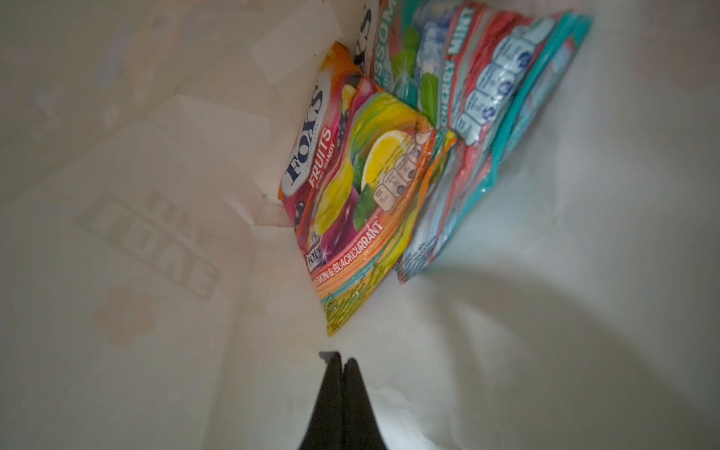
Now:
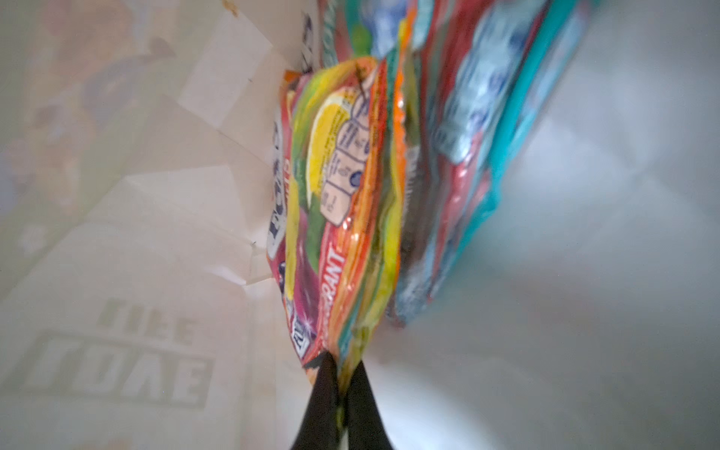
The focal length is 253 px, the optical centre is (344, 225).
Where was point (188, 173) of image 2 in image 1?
[234, 113]
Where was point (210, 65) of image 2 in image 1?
[287, 31]
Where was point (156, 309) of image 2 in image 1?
[186, 213]
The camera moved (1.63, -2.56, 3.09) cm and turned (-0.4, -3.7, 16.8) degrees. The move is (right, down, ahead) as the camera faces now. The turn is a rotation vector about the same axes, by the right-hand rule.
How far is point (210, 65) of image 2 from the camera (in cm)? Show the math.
In image 1: (287, 31)
Lens distortion: small, but non-square pixels can throw off triangulation
Depth by eye: about 15.5 cm
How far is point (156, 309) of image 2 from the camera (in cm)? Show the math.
In image 1: (186, 213)
Lens distortion: small
Corrected for the turn = (186, 213) rotated by (0.4, 3.7, -16.8) degrees = (211, 254)
Shift in x = 211 - 156 = 55 px
Pixels from centre = 211 - 344 = -133 px
Depth = (focal length * move right - pixels from centre * move ahead) / shift = (253 * 1.63 - (-133) * 3.09) / 55 = (412.39 - (-410.97)) / 55 = 823.36 / 55 = 15.0 cm
